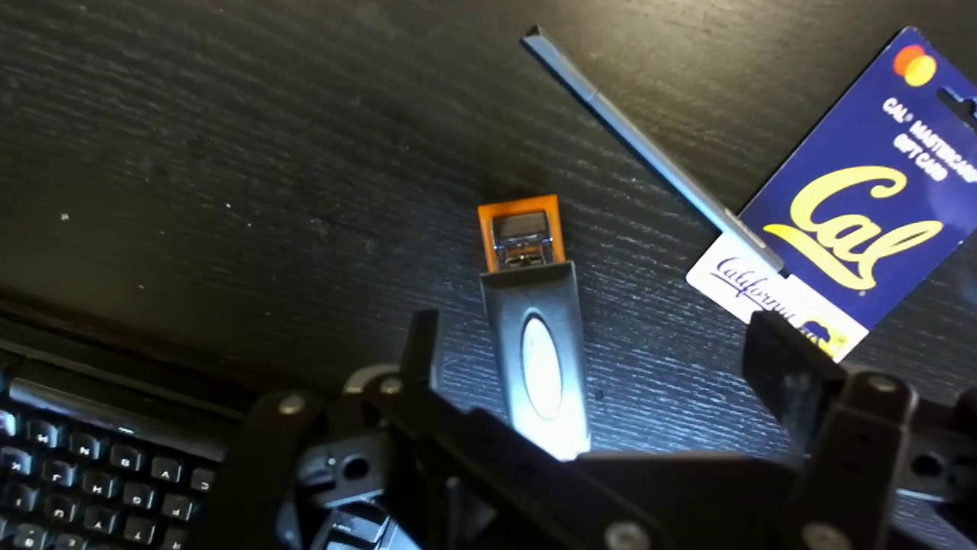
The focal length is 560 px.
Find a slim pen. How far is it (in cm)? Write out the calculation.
Position in the image: (649, 149)
Edge pixels: (527, 33), (776, 273)
Span in pixels = √((776 − 527)² + (273 − 33)²) = 346 px
Physical span ≈ 15.1 cm
Depth = focal length × physical span ÷ span in pixels = 560 × 15.1 ÷ 346 = 24.4 cm
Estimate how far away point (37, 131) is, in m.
0.244
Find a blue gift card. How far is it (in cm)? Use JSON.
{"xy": [847, 206], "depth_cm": 25.0}
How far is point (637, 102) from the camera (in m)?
0.237
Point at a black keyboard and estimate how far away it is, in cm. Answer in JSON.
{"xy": [100, 490], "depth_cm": 27.0}
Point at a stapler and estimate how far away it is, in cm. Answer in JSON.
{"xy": [534, 344], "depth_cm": 18.7}
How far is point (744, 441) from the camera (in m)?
0.301
